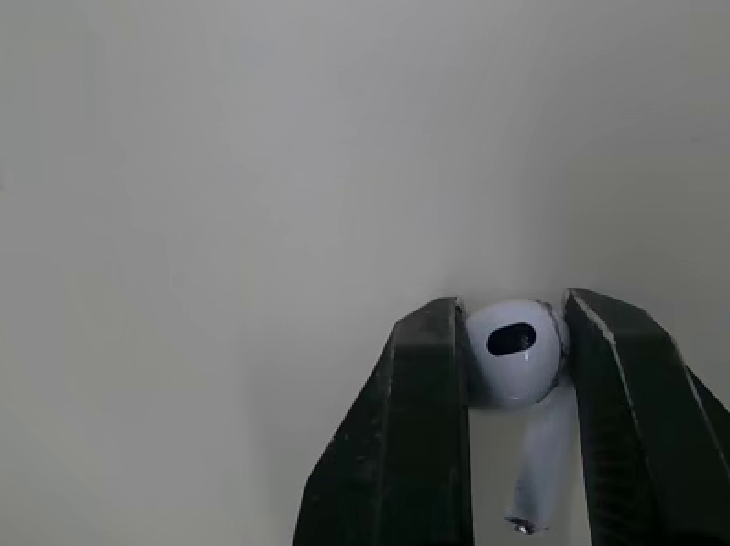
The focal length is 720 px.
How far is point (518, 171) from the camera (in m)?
0.10
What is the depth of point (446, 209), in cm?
10.2
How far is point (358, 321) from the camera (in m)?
0.10
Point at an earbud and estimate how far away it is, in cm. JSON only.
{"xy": [518, 336], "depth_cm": 9.6}
